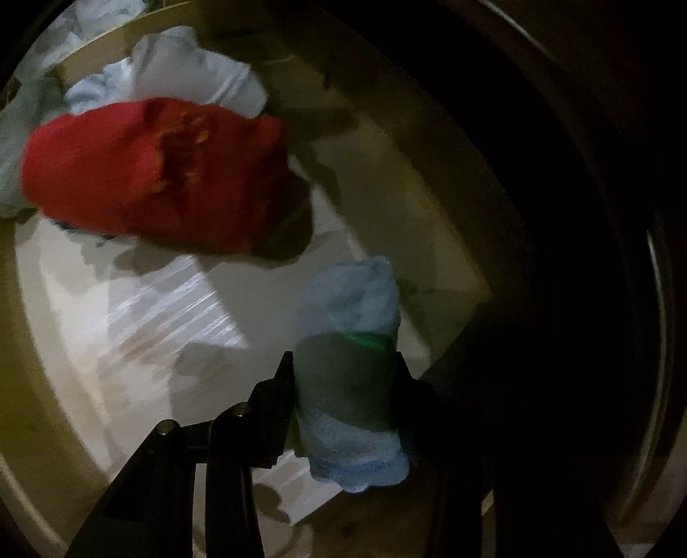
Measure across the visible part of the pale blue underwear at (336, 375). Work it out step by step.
True size ≈ 3.9 cm
Opposite edges: (295, 378), (395, 372)
Apparent size = √((395 − 295)² + (378 − 372)²) = 100 px
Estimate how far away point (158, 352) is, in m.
0.103
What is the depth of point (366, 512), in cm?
11.7
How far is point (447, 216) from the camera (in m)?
0.171
